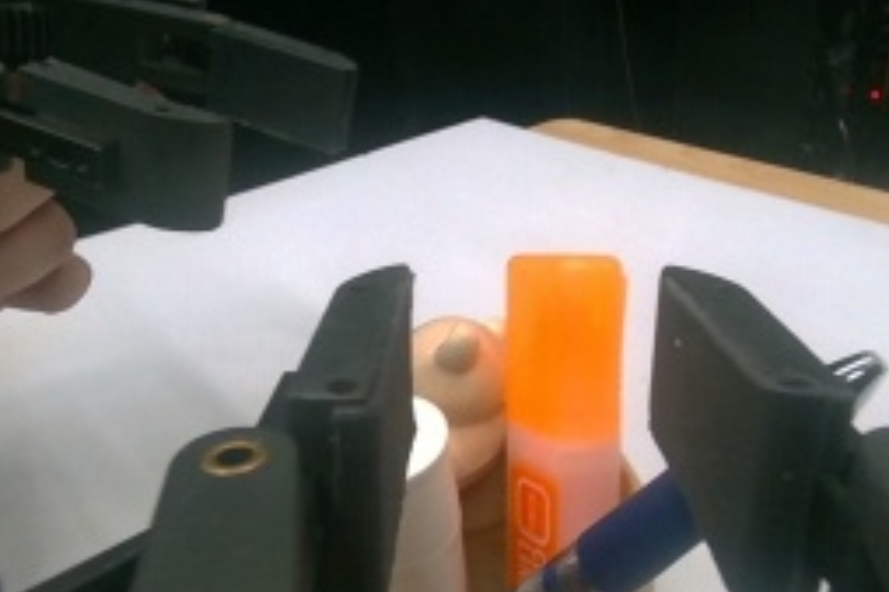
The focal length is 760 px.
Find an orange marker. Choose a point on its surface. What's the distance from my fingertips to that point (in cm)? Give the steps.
Where the fingertips would meet: pixel (515, 338), depth ≈ 11.2 cm
Orange marker: pixel (565, 288), depth ≈ 14.6 cm
Forward = object depth - fingertip depth = 14.6 - 11.2 = 3.4 cm
Right of the fingertips ≈ 1.2 cm
Down from the fingertips ≈ -0.7 cm
Straight-line distance = sqrt(forward^2 + right^2 + down^2) = sqrt(3.4^2 + 1.2^2 + (-0.7)^2) = 3.7 cm
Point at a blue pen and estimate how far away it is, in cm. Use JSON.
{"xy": [631, 544], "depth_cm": 11.6}
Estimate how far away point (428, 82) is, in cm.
133.6
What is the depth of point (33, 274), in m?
0.216
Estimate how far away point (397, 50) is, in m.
1.278
